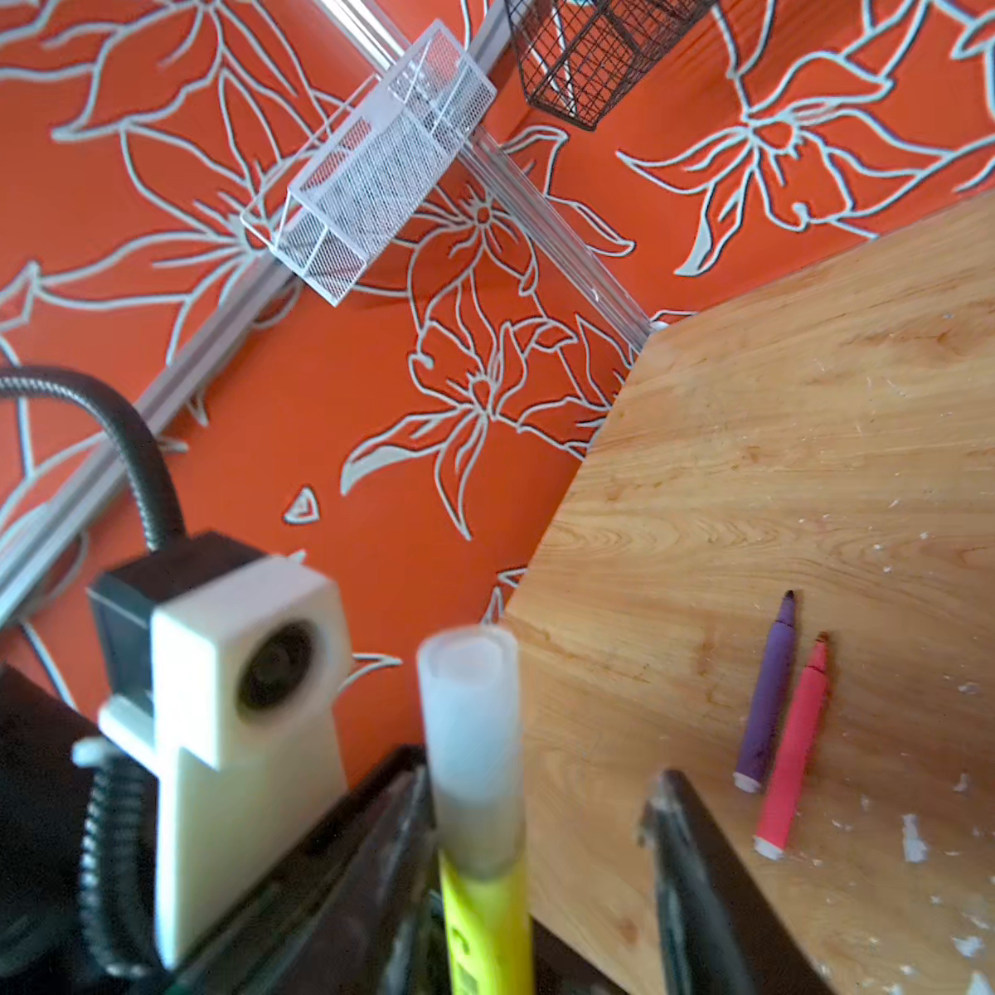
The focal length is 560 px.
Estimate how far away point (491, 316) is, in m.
0.758
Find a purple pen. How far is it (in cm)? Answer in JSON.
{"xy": [782, 637], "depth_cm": 36.2}
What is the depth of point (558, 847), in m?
0.416
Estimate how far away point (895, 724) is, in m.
0.294
